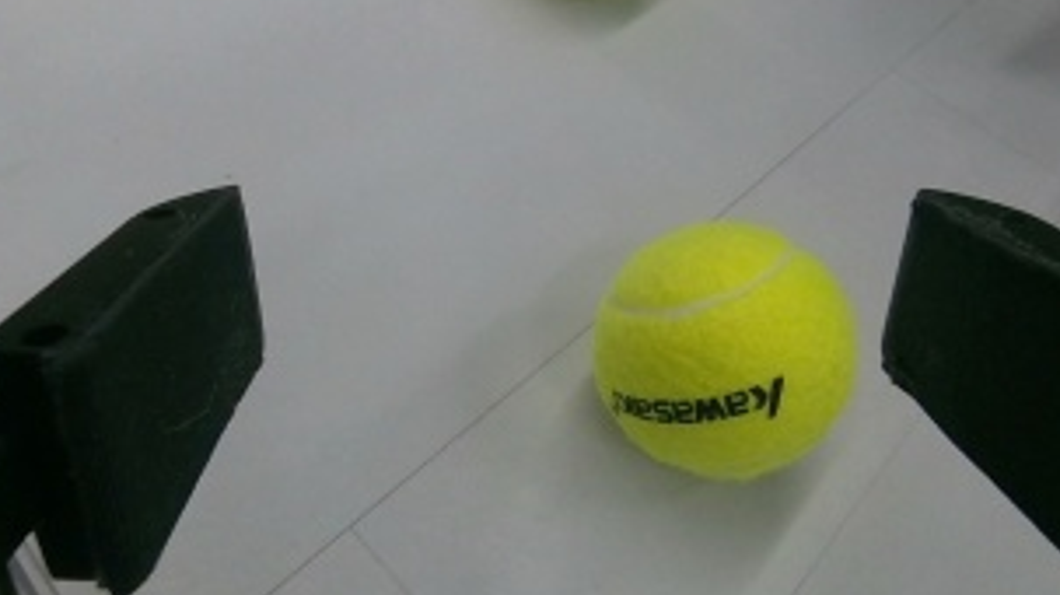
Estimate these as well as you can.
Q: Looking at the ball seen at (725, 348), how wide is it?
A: Approximately 6.1 cm
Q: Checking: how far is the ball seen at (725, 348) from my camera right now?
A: Approximately 17.1 cm
